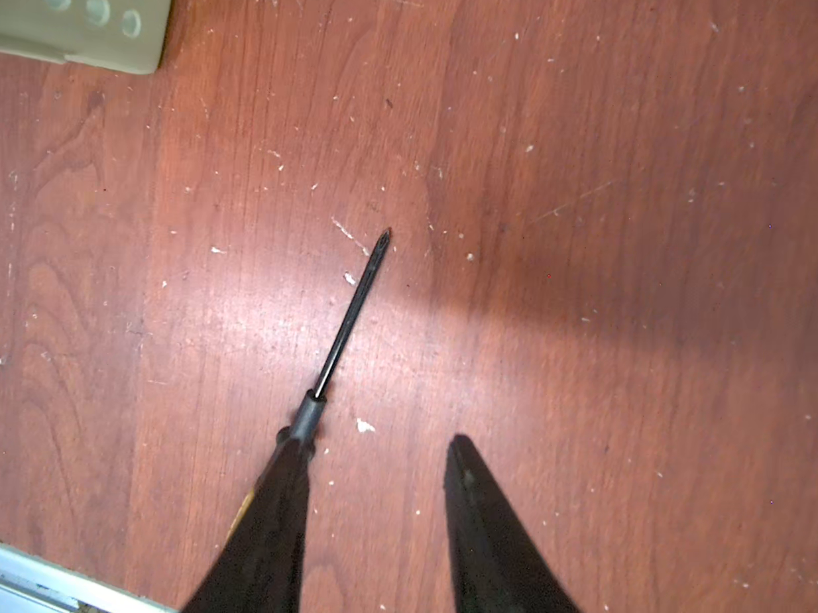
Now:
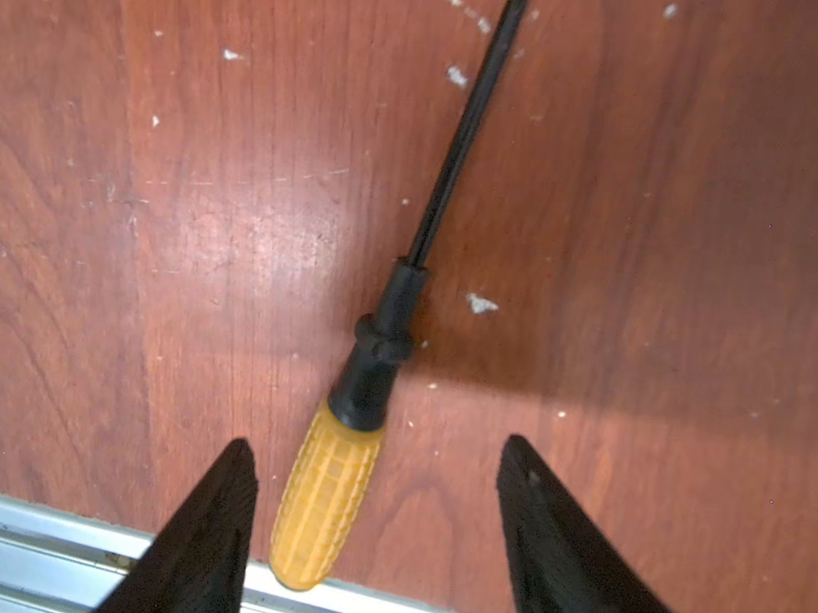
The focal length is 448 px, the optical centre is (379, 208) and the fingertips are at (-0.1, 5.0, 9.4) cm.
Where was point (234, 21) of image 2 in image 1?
[220, 231]
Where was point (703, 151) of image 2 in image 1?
[495, 340]
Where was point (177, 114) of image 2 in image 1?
[178, 281]
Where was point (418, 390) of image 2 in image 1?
[321, 485]
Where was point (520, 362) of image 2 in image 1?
[389, 470]
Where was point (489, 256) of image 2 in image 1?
[369, 393]
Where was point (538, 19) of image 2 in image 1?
[396, 251]
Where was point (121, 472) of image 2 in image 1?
[103, 534]
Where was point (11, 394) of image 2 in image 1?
[33, 463]
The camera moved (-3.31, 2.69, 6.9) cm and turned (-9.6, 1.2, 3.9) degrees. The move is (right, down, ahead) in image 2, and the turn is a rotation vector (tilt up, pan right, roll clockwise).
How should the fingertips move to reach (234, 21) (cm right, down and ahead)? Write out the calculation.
In image 1: (220, 231)
Lens distortion: small, but non-square pixels can throw off triangulation
Depth by eye: about 11.2 cm
Right of the camera: about -3.6 cm
Down from the camera: about -4.4 cm
From the fingertips = (right, down, depth) - fingertips = (-3.6, -4.4, 11.2) - (-0.1, 5.0, 9.4) = (-3.5, -9.4, 1.8) cm
Would closing now pinch that exact spot? no
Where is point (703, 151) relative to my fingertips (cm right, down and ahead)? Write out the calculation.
In image 1: (495, 340)
Lens distortion: small
Corrected for the turn = (495, 340) rotated by (9.6, -1.2, -3.9) degrees = (487, 254)
Shift in x = 487 - 703 = -216 px
Pixels from centre = 487 - 379 = 108 px
Depth = (focal length * move right - pixels from centre * move ahead) / shift = (448 * (-3.31) - 108 * 6.9) / (-216) = (-1482.88 - 745.2) / (-216) = -2228.08 / (-216) = 10.3 cm
Right of the camera = (x - centre x) * depth / focal length = (703 - 379) * 10.3 / 448 = 7.4 cm
Down from the camera = (y - centre y) * depth / focal length = (151 - 208) * 10.3 / 448 = -1.3 cm
From the fingertips = (right, down, depth) - fingertips = (7.4, -1.3, 10.3) - (-0.1, 5.0, 9.4) = (7.5, -6.3, 0.9) cm
Would closing now pinch that exact spot? no
